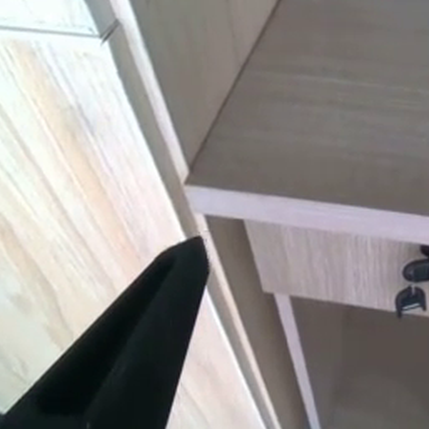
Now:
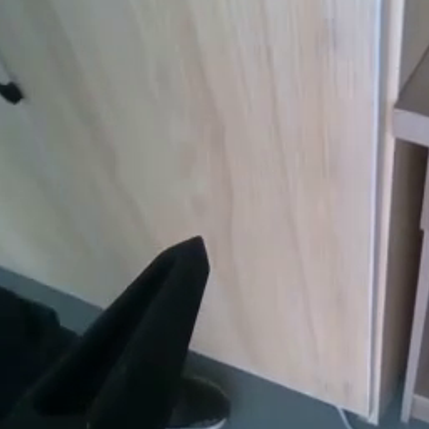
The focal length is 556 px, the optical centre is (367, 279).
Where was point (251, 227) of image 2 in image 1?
[85, 317]
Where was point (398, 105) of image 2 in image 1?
[188, 181]
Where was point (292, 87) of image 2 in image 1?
[65, 178]
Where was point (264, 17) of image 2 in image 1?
[0, 110]
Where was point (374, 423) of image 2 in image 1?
out of view
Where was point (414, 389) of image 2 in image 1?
out of view
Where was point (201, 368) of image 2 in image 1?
out of view
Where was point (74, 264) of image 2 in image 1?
out of view
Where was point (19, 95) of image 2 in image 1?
out of view
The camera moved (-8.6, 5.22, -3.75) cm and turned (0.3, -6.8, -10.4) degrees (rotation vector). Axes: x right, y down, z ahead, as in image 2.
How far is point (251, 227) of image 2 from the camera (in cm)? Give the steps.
Match in image 1: (85, 317)
Lens distortion: small
Corrected for the turn = (85, 317) rotated by (-0.3, 6.8, 10.4) degrees = (161, 275)
Shift in x = 161 - 251 = -90 px
Pixels from centre = 161 - 367 = -206 px
Depth = (focal length × move right - pixels from centre × move ahead) / shift = (556 × (-8.6) - (-206) × (-3.75)) / (-90) = (-4781.6 - 772.5) / (-90) = -5554.1 / (-90) = 61.7 cm
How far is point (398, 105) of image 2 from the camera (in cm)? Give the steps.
Match in image 1: (188, 181)
Lens distortion: small
Corrected for the turn = (188, 181) rotated by (-0.3, 6.8, 10.4) degrees = (278, 163)
Shift in x = 278 - 398 = -120 px
Pixels from centre = 278 - 367 = -89 px
Depth = (focal length × move right - pixels from centre × move ahead) / shift = (556 × (-8.6) - (-89) × (-3.75)) / (-120) = (-4781.6 - 333.75) / (-120) = -5115.35 / (-120) = 42.6 cm
